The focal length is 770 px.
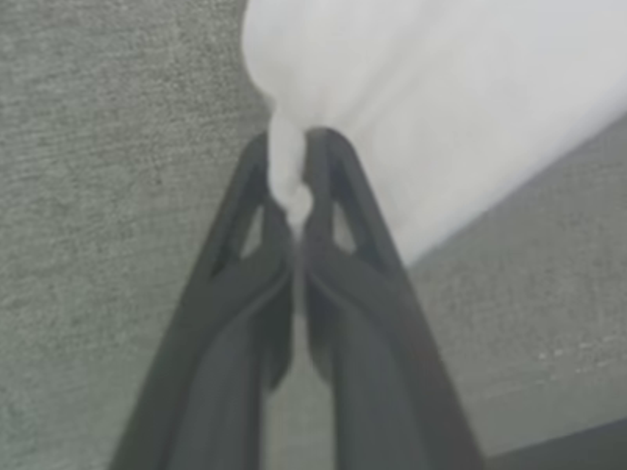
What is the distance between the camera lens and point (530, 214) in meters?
0.161

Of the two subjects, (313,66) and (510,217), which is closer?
(313,66)

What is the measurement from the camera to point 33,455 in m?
0.151

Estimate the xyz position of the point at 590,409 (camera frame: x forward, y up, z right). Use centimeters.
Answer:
(17.8, -3.9, 6.2)

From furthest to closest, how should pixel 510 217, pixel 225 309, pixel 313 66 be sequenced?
pixel 510 217 → pixel 313 66 → pixel 225 309

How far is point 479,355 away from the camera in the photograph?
6.61 inches

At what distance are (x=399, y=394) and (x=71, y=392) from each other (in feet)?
0.322

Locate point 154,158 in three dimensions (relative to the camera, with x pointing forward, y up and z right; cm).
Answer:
(14.6, 1.5, -3.0)

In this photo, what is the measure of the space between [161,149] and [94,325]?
3.5cm

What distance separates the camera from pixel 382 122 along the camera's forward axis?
0.139 m

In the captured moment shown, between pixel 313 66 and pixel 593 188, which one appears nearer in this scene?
pixel 313 66

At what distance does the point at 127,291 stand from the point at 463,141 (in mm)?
69

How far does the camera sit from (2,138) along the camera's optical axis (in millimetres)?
141

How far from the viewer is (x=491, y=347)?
16.8cm

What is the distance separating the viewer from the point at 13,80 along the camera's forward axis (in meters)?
0.140

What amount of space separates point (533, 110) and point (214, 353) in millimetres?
93

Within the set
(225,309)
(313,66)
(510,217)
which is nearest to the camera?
(225,309)

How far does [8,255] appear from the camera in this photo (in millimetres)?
144

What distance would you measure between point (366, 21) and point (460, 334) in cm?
7.0

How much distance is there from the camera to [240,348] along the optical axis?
7.4cm

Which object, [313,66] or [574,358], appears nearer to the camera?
[313,66]

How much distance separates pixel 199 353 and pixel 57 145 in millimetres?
84

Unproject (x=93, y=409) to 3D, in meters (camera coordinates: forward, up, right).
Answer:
(0.152, -0.032, -0.041)
